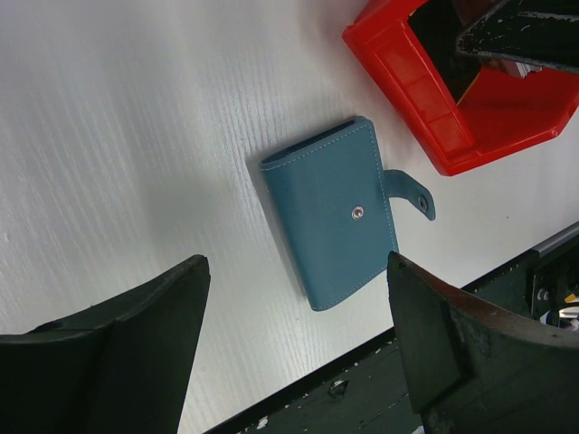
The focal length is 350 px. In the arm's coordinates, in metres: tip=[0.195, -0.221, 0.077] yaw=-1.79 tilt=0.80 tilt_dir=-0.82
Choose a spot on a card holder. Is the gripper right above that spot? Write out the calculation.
Card holder: at (330, 189)
Spot straight below the gripper: (241, 227)
Error right in the image ≈ 0.050 m
Error up in the image ≈ 0.020 m
Image right, in the arm's axes = (cos(yaw), sin(yaw)) = (cos(-1.79), sin(-1.79)) = (-0.217, -0.976)
Image up, in the arm's axes = (-sin(yaw), cos(yaw)) = (0.976, -0.217)
Move = error right · image right + error up · image up = 0.050 · (-0.217, -0.976) + 0.020 · (0.976, -0.217) = (0.009, -0.053) m
New position = tip + move = (0.195, -0.221) + (0.009, -0.053) = (0.204, -0.274) m
Distance to move = √(0.009² + (-0.053)²) = 0.054 m
Lined up (within 0.02 m)? 0.054 ≥ 0.02, so no
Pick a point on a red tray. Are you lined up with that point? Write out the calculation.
Red tray: at (507, 113)
Spot straight below the gripper: (241, 227)
Error right in the image ≈ 0.161 m
Error up in the image ≈ 0.065 m
Image right, in the arm's axes = (cos(yaw), sin(yaw)) = (cos(-1.79), sin(-1.79)) = (-0.217, -0.976)
Image up, in the arm's axes = (-sin(yaw), cos(yaw)) = (0.976, -0.217)
Move = error right · image right + error up · image up = 0.161 · (-0.217, -0.976) + 0.065 · (0.976, -0.217) = (0.029, -0.171) m
New position = tip + move = (0.195, -0.221) + (0.029, -0.171) = (0.224, -0.392) m
Distance to move = √(0.029² + (-0.171)²) = 0.173 m
Lined up (within 0.02 m)? 0.173 ≥ 0.02, so no
